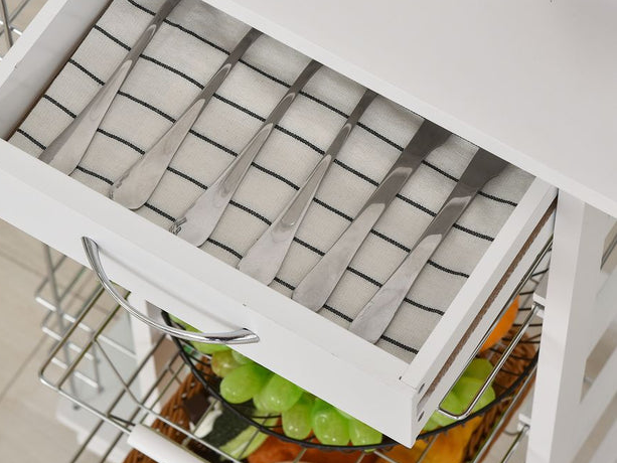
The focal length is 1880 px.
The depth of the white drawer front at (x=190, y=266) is 1141 millimeters.
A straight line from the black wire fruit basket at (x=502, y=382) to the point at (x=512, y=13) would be 429 millimeters long.
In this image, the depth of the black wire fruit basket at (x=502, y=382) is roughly 1463 millimeters.
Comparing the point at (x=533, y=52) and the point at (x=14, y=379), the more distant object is the point at (x=14, y=379).
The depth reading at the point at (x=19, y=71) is 1217 millimeters.
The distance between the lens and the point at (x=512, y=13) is 1122 millimeters.
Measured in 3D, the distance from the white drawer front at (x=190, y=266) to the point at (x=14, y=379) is 840 millimeters.
